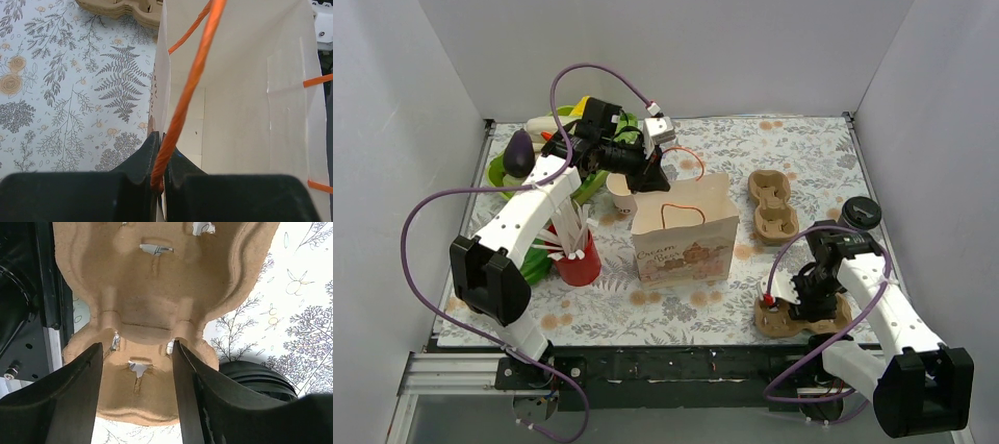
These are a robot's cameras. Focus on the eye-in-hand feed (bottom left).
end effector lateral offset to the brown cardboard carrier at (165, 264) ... right: 1.7 centimeters
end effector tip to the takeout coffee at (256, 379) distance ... 10.8 centimeters
